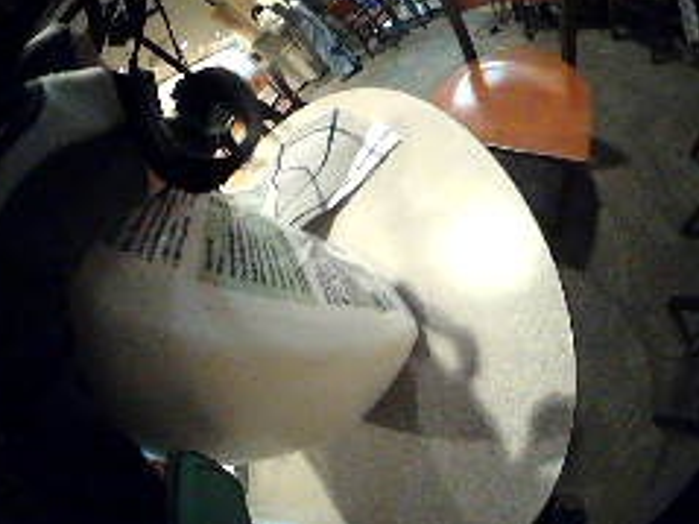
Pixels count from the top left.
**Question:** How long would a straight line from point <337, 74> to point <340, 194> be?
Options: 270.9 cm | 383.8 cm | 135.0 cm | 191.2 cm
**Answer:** 270.9 cm

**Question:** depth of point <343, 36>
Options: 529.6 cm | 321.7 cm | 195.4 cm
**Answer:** 195.4 cm

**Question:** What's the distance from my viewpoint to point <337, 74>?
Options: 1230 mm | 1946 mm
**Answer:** 1946 mm

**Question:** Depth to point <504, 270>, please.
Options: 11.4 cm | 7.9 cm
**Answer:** 7.9 cm

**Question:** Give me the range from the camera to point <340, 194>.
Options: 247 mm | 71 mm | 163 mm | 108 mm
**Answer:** 163 mm

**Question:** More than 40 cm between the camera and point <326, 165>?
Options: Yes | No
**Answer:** No

